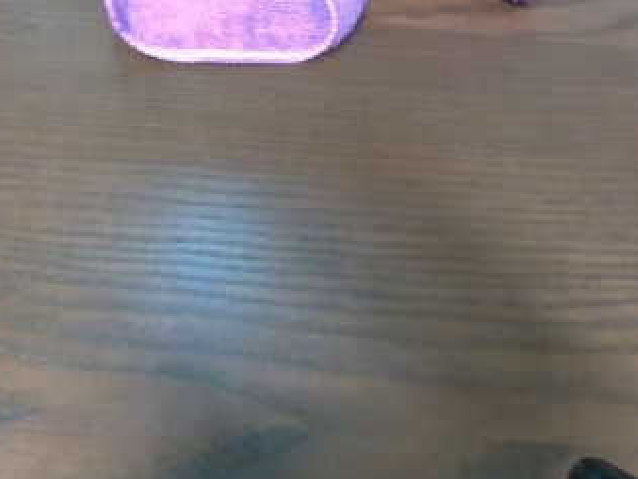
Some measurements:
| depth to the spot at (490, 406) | 8.1 in |
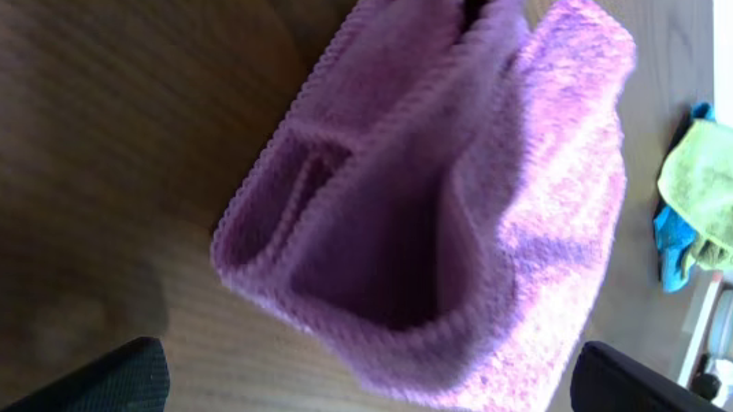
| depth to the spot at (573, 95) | 4.8 in |
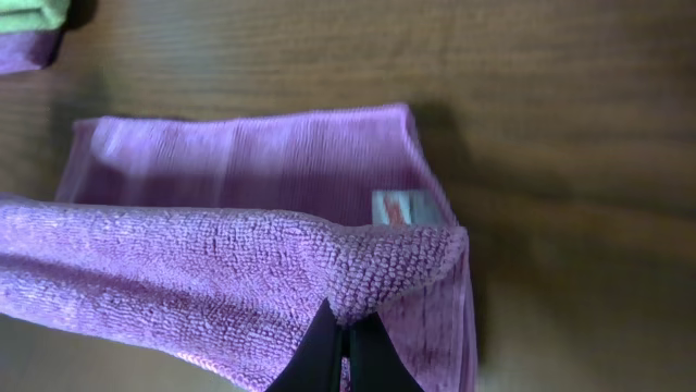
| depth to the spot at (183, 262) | 5.3 in |
